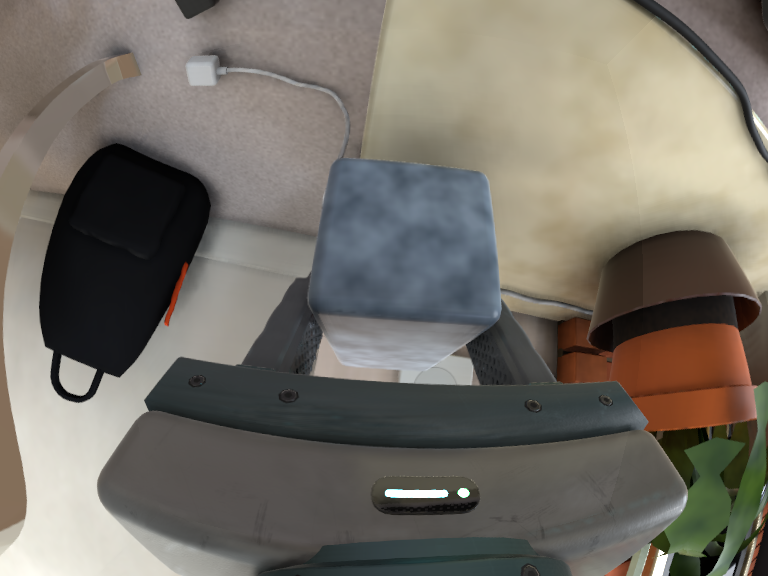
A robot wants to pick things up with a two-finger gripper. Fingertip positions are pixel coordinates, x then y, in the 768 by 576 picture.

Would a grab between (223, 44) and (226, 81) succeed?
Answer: Yes

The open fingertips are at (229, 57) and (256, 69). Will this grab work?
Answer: No

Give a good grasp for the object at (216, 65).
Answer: [[242, 75], [243, 50]]

